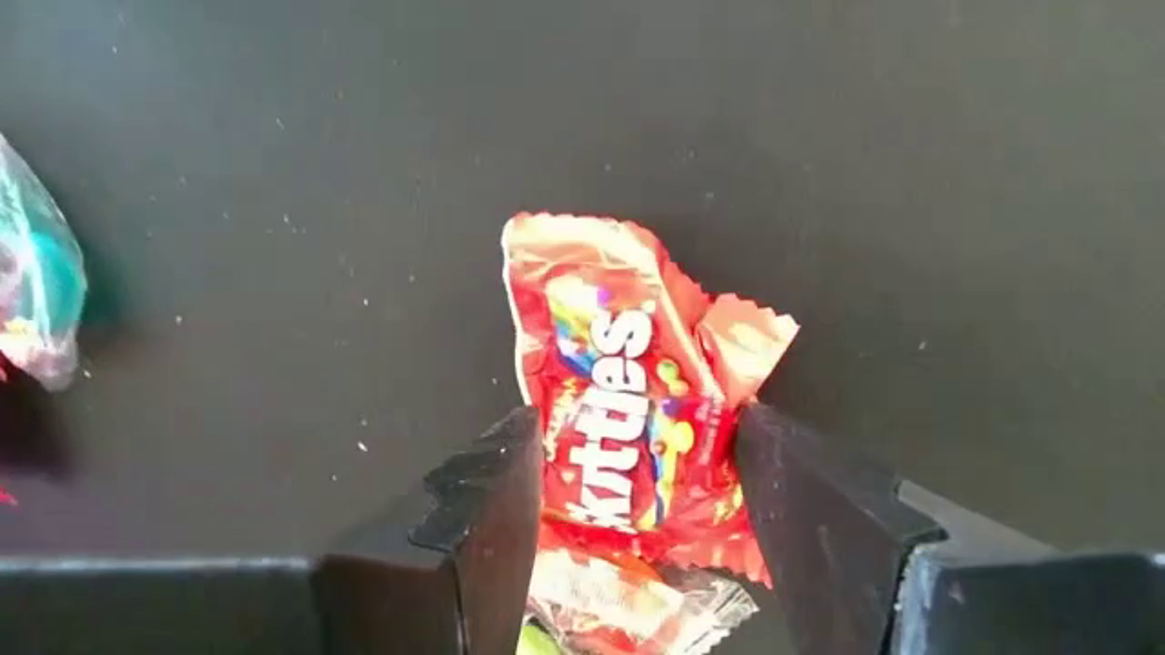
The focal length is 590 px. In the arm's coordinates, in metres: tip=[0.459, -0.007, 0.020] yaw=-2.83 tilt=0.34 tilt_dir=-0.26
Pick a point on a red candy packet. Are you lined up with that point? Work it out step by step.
Red candy packet: at (648, 355)
Spot straight below the gripper: (651, 427)
Gap right in the picture: about 0.000 m
Gap up in the picture: about 0.015 m
Picture right, in the arm's axes = (cos(yaw), sin(yaw)) = (cos(-2.83), sin(-2.83)) = (-0.952, -0.307)
Picture up, in the arm's axes = (-sin(yaw), cos(yaw)) = (0.307, -0.952)
Move = gap right * picture right + gap up * picture up = 0.000 * (-0.952, -0.307) + 0.015 * (0.307, -0.952) = (0.005, -0.014) m
Target = tip + move = (0.459, -0.007) + (0.005, -0.014) = (0.464, -0.021) m
Length of the move = sqrt(0.005^2 + (-0.014)^2) = 0.015 m
Lined up (within 0.02 m)? 0.015 < 0.02, so yes
